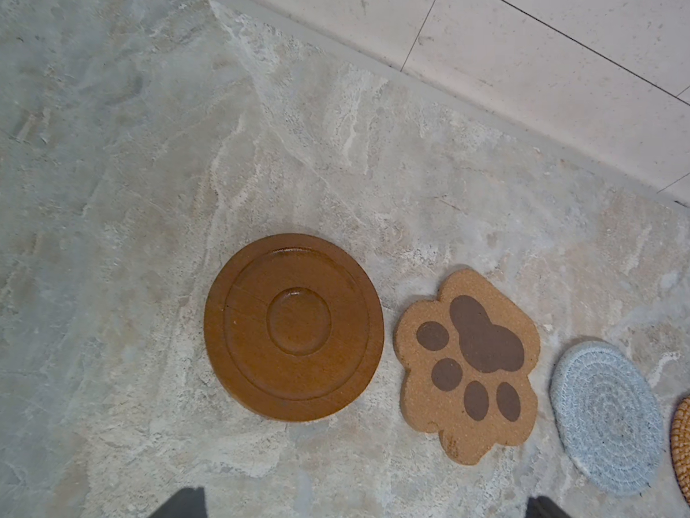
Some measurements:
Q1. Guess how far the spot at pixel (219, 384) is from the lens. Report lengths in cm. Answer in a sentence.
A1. The range from the camera to the spot at pixel (219, 384) is 22.4 cm.

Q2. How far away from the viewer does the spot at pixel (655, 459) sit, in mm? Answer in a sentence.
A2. Measured from the camera, the spot at pixel (655, 459) is 280 mm away.

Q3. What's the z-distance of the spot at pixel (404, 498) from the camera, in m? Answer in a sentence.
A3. From the lens, the spot at pixel (404, 498) is about 0.228 m away.

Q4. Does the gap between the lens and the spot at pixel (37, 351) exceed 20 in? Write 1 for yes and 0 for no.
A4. 0

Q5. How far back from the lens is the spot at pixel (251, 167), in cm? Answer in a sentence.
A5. In this image, the depth of the spot at pixel (251, 167) is roughly 27.7 cm.

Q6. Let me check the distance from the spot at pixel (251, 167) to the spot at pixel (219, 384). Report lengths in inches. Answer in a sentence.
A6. The real-world distance between the spot at pixel (251, 167) and the spot at pixel (219, 384) is approximately 5.4 in.

